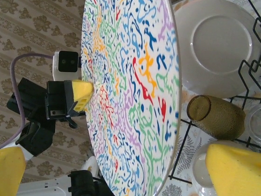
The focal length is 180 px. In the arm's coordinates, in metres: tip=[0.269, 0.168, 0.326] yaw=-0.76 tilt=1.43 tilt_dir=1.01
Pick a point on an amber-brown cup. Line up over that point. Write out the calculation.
Amber-brown cup: pixel (216, 115)
Where the gripper would land: (162, 171)
Offset right in the image ≈ -0.018 m, after correcting for the viewing angle (in raw pixels, the point is right of the landing spot)
Offset up in the image ≈ 0.145 m
Image right, in the arm's axes = (cos(yaw), sin(yaw)) = (cos(-0.76), sin(-0.76)) = (0.725, -0.689)
Image up, in the arm's axes = (-sin(yaw), cos(yaw)) = (0.689, 0.725)
Move = offset right · image right + offset up · image up = -0.018 · (0.725, -0.689) + 0.145 · (0.689, 0.725) = (0.087, 0.118) m
Target = tip + move = (0.269, 0.168) + (0.087, 0.118) = (0.356, 0.286) m
Distance to move = √(0.087² + 0.118²) = 0.147 m
Already lined up (within 0.02 m)? 0.147 ≥ 0.02, so no
